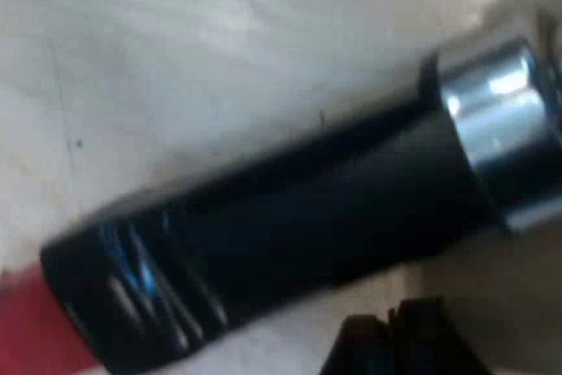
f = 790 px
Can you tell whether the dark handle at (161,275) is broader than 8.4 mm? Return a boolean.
true
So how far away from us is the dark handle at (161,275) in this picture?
4.4 in
